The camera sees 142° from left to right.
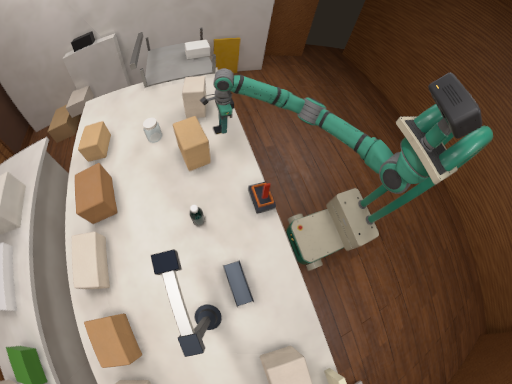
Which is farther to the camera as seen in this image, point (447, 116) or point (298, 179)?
point (298, 179)

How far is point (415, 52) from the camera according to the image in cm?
210.7

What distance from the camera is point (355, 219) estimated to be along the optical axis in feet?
4.694

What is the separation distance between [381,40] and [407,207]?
3114 mm

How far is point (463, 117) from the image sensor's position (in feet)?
0.833

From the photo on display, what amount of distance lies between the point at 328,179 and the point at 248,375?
6.151 feet

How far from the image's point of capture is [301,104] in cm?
77.6

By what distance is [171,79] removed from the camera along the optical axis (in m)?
1.260

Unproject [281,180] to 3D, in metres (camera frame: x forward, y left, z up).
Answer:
(1.979, -0.246, 0.111)

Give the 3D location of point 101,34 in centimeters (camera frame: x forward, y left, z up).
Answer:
(138.7, 177.5, 181.0)

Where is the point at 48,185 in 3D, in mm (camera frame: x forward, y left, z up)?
(1065, 1684, 53)

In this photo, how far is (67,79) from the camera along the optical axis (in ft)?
5.205

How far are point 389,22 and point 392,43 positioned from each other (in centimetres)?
43.1

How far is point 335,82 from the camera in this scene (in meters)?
2.977

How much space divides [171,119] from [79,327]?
1.237 metres

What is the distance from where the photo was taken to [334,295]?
1555mm

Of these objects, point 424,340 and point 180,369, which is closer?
point 180,369

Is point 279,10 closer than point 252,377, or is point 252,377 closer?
point 252,377

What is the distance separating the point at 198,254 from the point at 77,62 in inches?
103.38

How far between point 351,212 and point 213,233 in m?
1.086

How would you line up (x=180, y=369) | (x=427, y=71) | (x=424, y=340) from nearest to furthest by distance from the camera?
(x=180, y=369) → (x=424, y=340) → (x=427, y=71)

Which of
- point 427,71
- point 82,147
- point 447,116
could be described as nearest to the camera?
point 447,116

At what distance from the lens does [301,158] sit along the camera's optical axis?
2130mm
